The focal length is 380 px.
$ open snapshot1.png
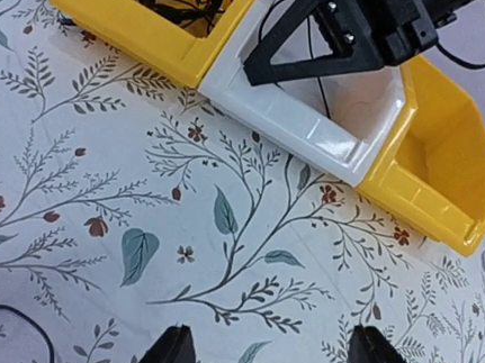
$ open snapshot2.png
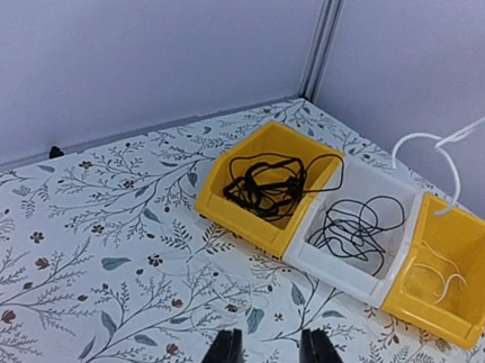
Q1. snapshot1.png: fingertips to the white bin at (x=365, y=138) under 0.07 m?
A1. no

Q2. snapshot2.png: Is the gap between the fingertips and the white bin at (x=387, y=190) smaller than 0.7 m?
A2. yes

